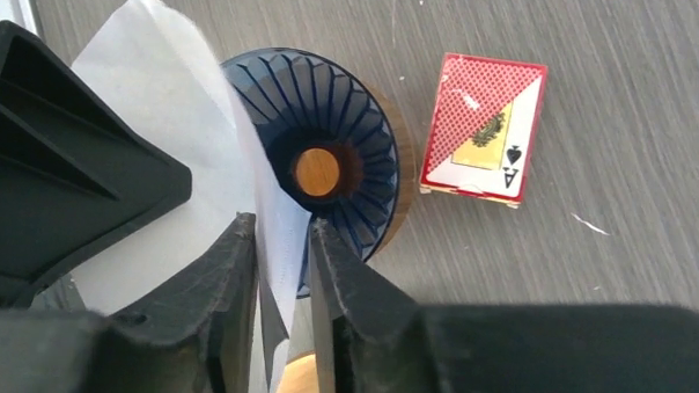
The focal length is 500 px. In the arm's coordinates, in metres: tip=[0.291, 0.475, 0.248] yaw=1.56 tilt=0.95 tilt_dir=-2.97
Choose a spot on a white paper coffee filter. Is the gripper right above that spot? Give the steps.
White paper coffee filter: at (156, 86)
Going straight down, the gripper lands at: (365, 208)
Error right in the picture: about -0.047 m
Error up in the picture: about 0.047 m
Picture right, in the arm's axes = (cos(yaw), sin(yaw)) = (cos(1.56), sin(1.56)) = (0.011, 1.000)
Picture up, in the arm's axes = (-sin(yaw), cos(yaw)) = (-1.000, 0.011)
Move = error right * picture right + error up * picture up = -0.047 * (0.011, 1.000) + 0.047 * (-1.000, 0.011) = (-0.048, -0.046) m
New position = tip + move = (0.291, 0.475) + (-0.048, -0.046) = (0.243, 0.429) m
Length of the move = sqrt((-0.048)^2 + (-0.046)^2) = 0.066 m
Lined up (within 0.02 m)? 0.066 >= 0.02, so no
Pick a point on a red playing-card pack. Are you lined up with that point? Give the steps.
Red playing-card pack: at (483, 129)
Going straight down, the gripper lands at: (365, 208)
Error right in the picture: about 0.081 m
Error up in the picture: about 0.052 m
Picture right, in the arm's axes = (cos(yaw), sin(yaw)) = (cos(1.56), sin(1.56)) = (0.011, 1.000)
Picture up, in the arm's axes = (-sin(yaw), cos(yaw)) = (-1.000, 0.011)
Move = error right * picture right + error up * picture up = 0.081 * (0.011, 1.000) + 0.052 * (-1.000, 0.011) = (-0.051, 0.082) m
New position = tip + move = (0.291, 0.475) + (-0.051, 0.082) = (0.240, 0.557) m
Length of the move = sqrt((-0.051)^2 + 0.082^2) = 0.097 m
Lined up (within 0.02 m)? 0.097 >= 0.02, so no
